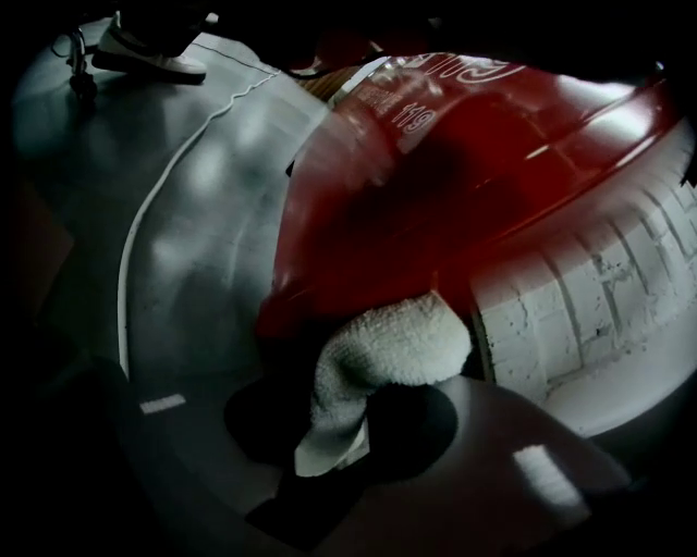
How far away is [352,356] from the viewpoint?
0.071 metres

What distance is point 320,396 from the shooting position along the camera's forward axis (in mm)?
75

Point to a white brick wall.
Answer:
[588, 306]

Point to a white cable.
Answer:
(126, 251)

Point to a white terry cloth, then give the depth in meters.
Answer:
[387, 349], 0.065 meters
